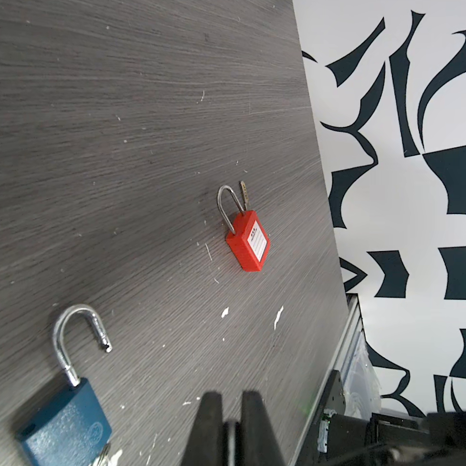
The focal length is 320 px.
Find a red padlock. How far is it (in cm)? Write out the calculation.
Pixel: (247, 238)
Edge pixels: (226, 236), (258, 219)
Size in pixels = √((258 - 226)² + (236 - 219)²) = 36 px
Physical size ≈ 3.7 cm
Depth = focal length · physical size / size in pixels = 320 · 3.7 / 36 = 32.9 cm
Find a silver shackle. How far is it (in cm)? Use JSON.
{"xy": [78, 308], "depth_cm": 17.7}
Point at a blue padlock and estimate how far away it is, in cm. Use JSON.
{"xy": [65, 436], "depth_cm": 15.8}
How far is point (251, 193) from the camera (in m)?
0.365
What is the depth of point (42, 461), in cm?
15.0
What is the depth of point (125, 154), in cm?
22.1
